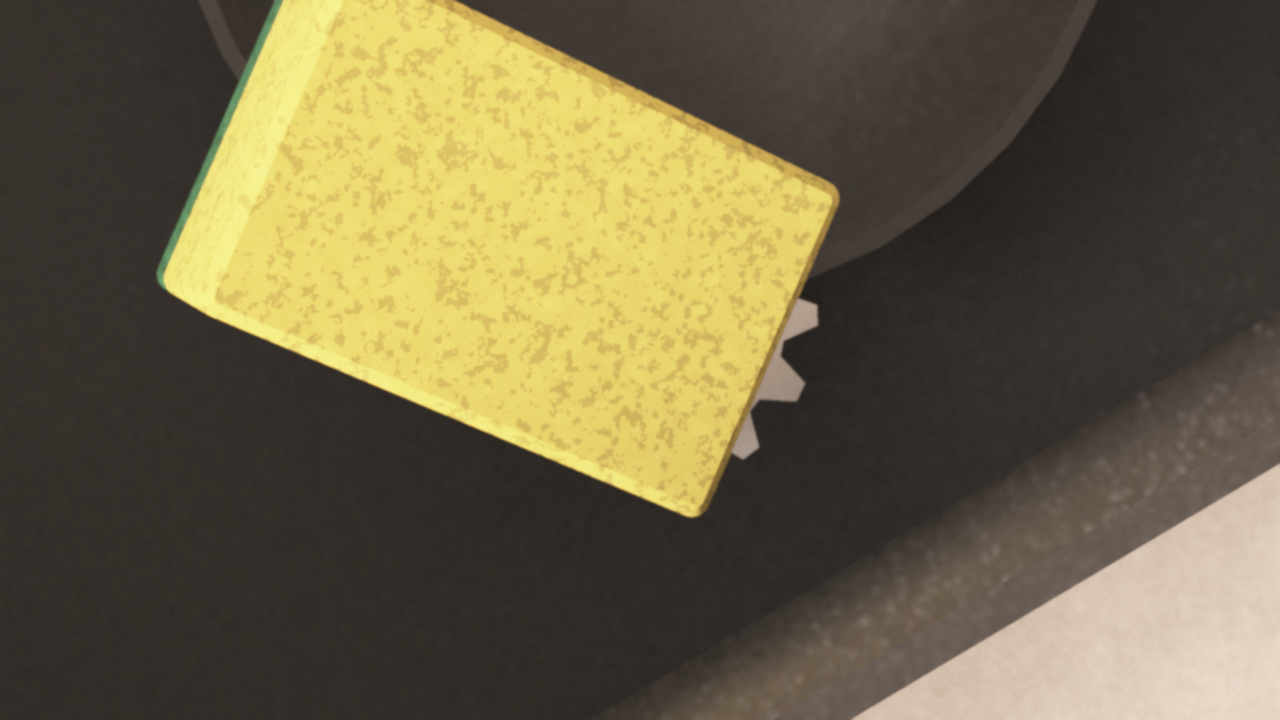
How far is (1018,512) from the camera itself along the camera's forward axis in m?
0.441

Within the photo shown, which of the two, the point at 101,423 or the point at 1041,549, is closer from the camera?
the point at 1041,549

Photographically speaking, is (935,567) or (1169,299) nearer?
(935,567)

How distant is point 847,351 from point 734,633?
0.061 m

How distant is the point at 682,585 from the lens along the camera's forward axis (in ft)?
1.736

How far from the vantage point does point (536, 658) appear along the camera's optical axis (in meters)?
0.528

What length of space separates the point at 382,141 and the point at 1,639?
186mm

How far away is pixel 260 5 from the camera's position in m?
0.494

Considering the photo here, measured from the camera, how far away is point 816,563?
52.9 cm

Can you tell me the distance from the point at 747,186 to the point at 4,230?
18.8 cm

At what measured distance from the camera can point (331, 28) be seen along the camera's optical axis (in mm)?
388

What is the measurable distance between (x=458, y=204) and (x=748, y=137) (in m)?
0.134

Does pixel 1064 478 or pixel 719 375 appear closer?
pixel 719 375

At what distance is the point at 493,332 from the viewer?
1.321 ft

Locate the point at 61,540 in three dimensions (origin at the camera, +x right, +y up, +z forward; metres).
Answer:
(-0.117, -0.036, 0.529)

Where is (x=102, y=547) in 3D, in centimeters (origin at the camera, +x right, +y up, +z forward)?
(-10.8, -3.8, 52.9)

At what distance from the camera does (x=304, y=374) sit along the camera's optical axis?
1.741ft

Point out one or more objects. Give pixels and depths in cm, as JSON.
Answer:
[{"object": "sponge", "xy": [501, 238], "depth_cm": 40.1}]
